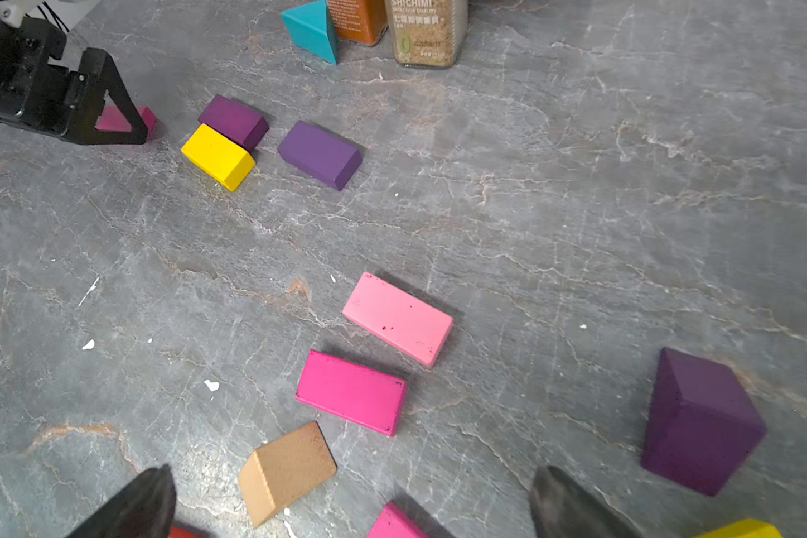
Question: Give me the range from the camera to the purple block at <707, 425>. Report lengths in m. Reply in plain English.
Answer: The purple block at <707, 425> lies at roughly 0.158 m from the camera.

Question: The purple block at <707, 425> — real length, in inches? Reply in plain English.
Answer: The length of the purple block at <707, 425> is about 2.2 in.

